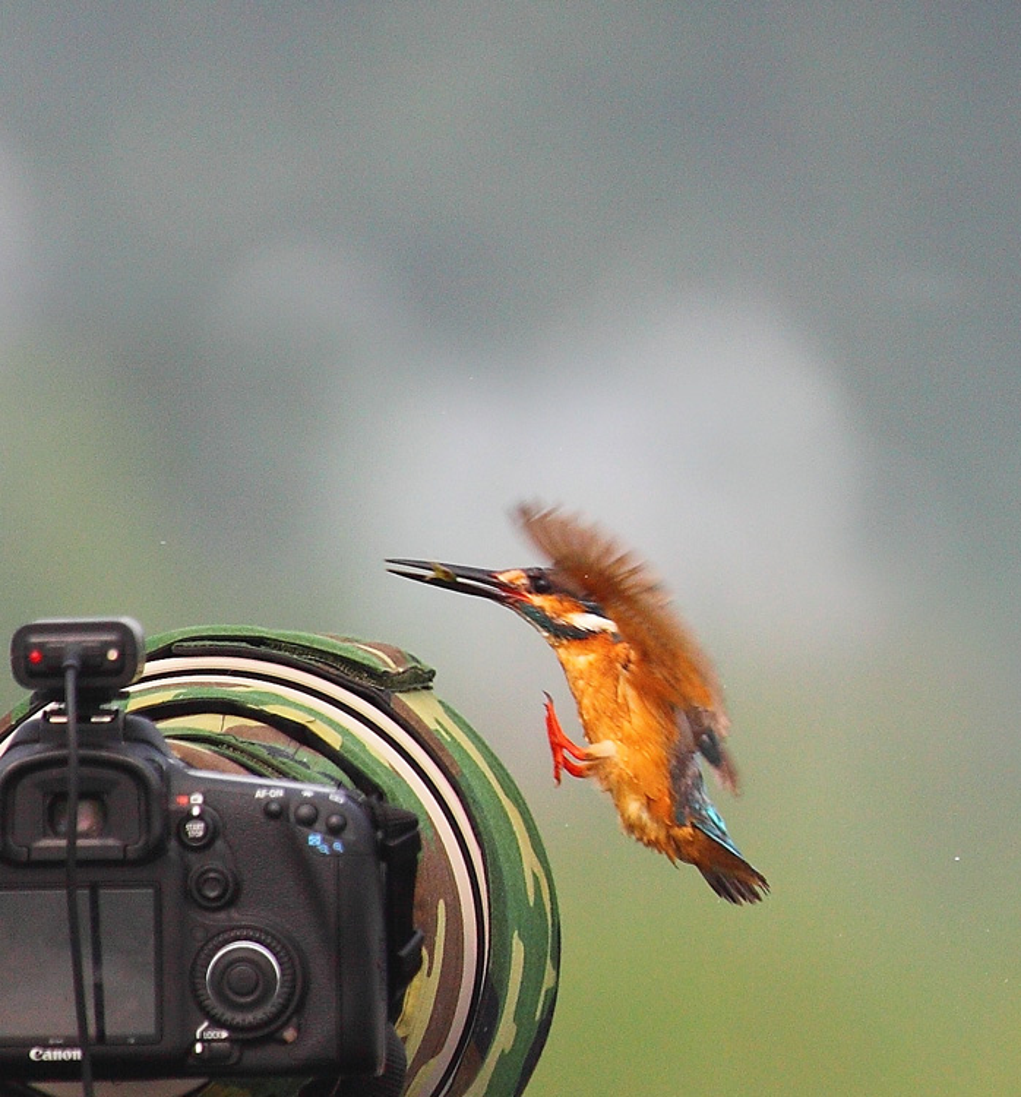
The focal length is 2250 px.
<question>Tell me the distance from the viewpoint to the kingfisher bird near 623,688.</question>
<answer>around 66.4 cm</answer>
